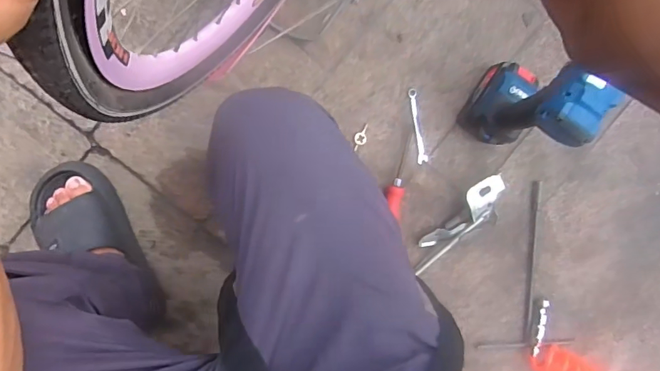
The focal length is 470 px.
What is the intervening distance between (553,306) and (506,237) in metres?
0.149

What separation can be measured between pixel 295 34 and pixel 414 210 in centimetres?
31.5

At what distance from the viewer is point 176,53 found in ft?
1.510

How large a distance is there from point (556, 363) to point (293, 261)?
57.0cm

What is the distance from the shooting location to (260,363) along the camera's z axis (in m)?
0.395

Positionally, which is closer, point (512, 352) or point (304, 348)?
point (304, 348)

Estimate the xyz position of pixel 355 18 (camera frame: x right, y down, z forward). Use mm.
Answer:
(37, -240, 677)

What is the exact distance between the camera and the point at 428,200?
0.724 meters

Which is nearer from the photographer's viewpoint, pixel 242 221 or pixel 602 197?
pixel 242 221

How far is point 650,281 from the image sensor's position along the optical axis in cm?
75.8

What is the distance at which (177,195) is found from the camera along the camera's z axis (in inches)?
26.79

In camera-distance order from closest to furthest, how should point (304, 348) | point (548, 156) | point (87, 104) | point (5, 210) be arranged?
1. point (87, 104)
2. point (304, 348)
3. point (5, 210)
4. point (548, 156)

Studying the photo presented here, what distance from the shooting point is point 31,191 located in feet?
2.127

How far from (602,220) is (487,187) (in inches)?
8.41

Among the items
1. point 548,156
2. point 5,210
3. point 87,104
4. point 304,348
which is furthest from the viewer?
point 548,156

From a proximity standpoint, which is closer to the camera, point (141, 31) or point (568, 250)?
point (141, 31)

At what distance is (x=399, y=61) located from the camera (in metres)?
0.696

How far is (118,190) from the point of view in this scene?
0.673m

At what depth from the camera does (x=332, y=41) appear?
67.8cm

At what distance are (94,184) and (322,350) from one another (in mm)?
410

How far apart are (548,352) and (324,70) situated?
0.574 m

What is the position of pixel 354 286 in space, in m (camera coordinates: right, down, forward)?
(0.022, 0.091, 0.422)

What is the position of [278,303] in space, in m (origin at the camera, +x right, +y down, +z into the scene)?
(-0.045, 0.102, 0.410)
